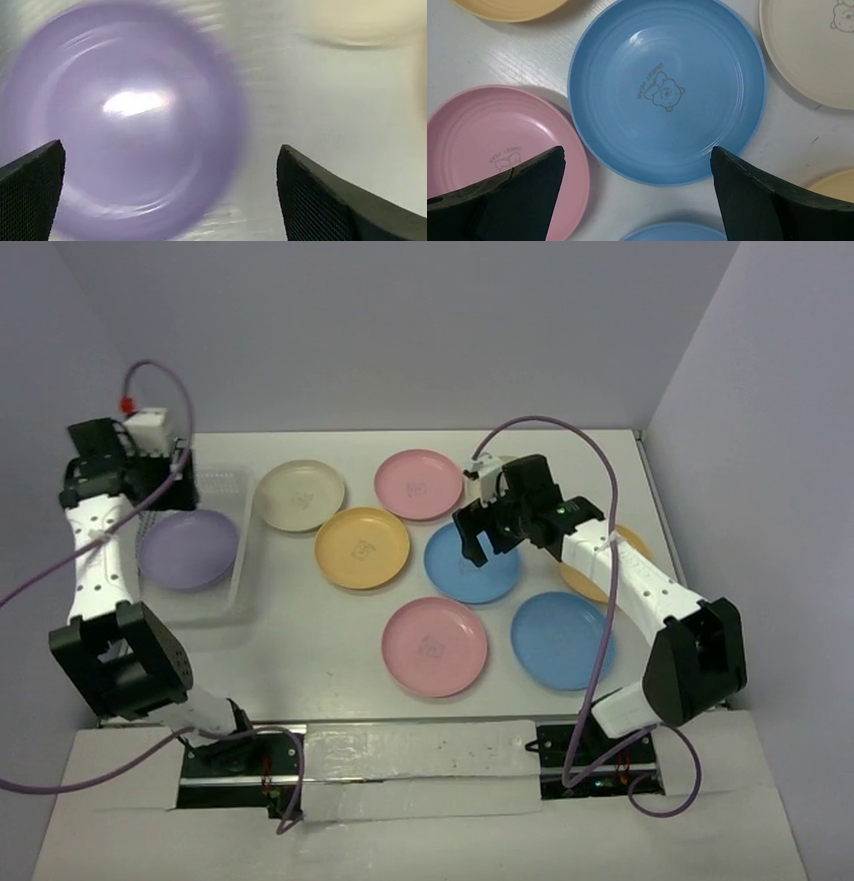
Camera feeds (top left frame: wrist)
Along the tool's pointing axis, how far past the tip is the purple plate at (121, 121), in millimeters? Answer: About 128mm along the axis.
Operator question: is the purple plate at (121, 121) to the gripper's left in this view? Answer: yes
